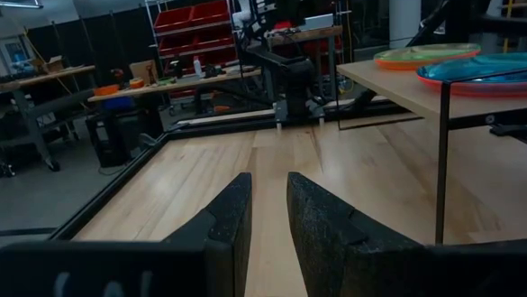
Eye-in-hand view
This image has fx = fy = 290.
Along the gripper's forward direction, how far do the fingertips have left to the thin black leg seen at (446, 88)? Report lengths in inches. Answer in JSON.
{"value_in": 6.2}

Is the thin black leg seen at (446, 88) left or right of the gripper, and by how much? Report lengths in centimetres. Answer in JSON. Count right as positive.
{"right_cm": 16.4}

